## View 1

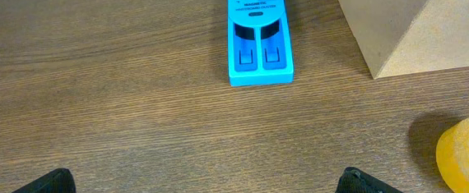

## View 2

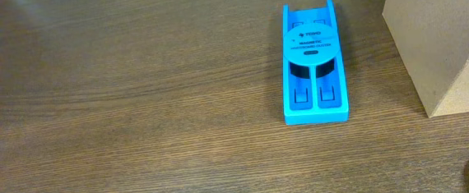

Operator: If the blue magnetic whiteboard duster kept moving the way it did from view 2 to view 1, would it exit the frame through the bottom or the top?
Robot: the top
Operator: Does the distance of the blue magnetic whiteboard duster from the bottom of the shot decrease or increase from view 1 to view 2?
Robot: decrease
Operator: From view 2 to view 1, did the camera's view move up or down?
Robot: down
